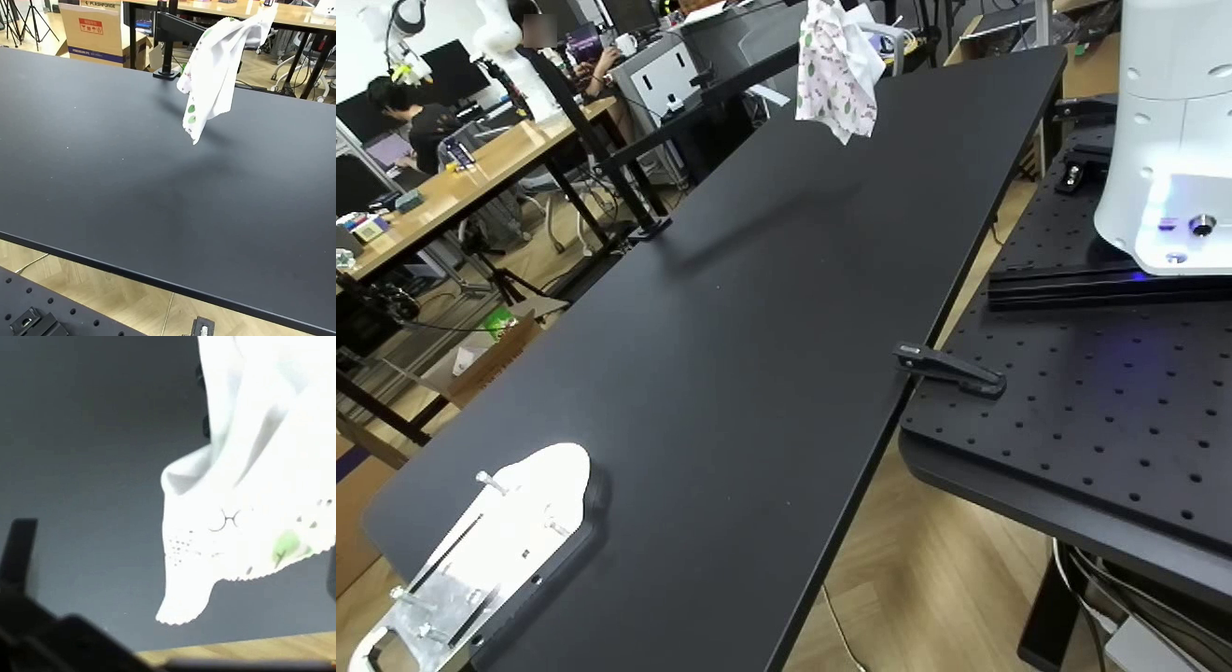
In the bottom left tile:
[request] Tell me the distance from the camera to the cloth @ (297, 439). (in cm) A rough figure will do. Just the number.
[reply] 21
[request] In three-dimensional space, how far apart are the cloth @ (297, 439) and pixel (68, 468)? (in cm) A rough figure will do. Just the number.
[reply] 34
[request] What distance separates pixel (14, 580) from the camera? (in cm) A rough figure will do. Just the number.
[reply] 12
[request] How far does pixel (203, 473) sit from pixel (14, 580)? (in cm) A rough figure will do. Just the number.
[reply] 11
